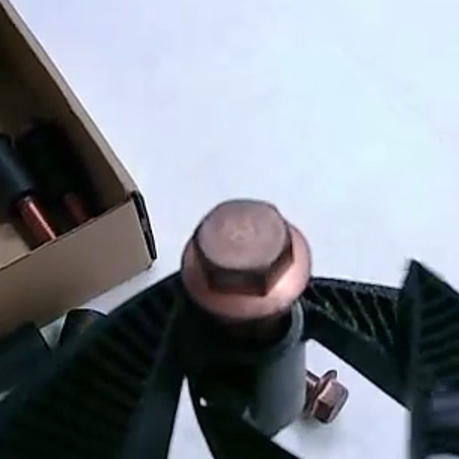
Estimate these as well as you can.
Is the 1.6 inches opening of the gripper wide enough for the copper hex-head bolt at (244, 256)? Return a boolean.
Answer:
True
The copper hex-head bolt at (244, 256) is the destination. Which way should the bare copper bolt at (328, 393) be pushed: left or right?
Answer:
Left.
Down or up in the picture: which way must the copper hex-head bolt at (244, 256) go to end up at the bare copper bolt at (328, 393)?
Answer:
Down.
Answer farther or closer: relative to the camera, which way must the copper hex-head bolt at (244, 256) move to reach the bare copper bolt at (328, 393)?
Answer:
Farther.
